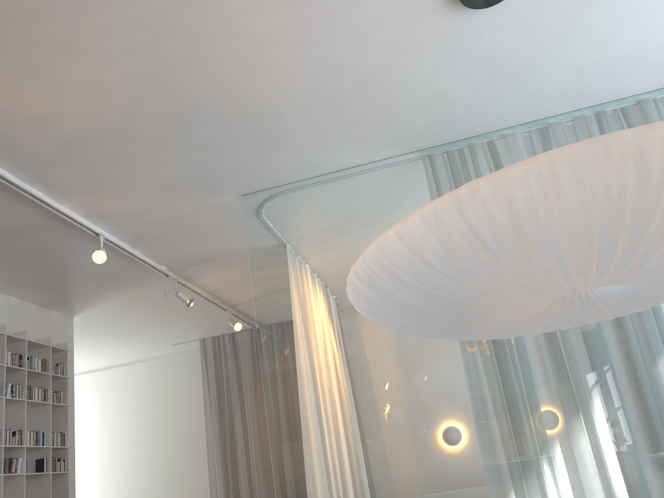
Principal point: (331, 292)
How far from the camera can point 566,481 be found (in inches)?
107

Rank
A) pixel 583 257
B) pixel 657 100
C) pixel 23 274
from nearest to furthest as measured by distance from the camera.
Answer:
pixel 583 257 → pixel 657 100 → pixel 23 274

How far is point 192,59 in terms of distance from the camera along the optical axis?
7.88 ft

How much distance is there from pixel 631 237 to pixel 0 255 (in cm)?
385

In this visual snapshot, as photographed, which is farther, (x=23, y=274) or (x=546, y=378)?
(x=23, y=274)

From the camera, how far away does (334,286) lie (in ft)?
10.7

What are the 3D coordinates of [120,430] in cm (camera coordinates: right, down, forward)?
(-255, 167, 692)

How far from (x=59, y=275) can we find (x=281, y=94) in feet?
8.37

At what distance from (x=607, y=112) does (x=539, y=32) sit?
0.86 metres

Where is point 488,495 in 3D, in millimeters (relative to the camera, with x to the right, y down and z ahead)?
(761, 986, 2785)

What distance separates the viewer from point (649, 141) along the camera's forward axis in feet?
3.82

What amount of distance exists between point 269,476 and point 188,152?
13.1 feet

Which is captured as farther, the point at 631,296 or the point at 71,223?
the point at 71,223

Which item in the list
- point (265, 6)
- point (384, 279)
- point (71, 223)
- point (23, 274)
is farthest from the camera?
point (23, 274)

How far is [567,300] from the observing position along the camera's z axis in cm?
191

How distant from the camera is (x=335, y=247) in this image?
10.9 feet

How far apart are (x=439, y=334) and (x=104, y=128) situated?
188cm

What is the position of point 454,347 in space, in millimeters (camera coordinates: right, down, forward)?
(645, 289, 3012)

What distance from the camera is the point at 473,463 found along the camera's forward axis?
9.32 feet

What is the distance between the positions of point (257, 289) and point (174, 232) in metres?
0.93

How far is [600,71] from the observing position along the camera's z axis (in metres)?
2.90

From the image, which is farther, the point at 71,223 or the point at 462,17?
the point at 71,223

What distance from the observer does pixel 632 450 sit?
270cm
